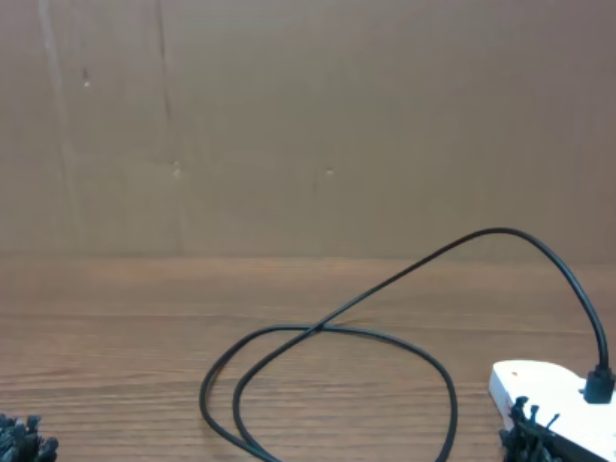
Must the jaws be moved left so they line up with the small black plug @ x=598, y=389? nope
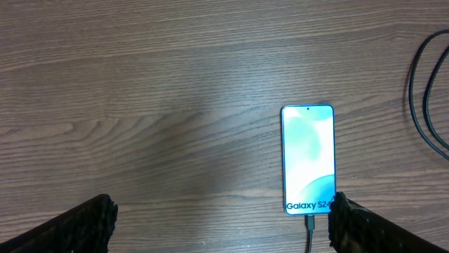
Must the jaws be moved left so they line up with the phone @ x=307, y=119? nope
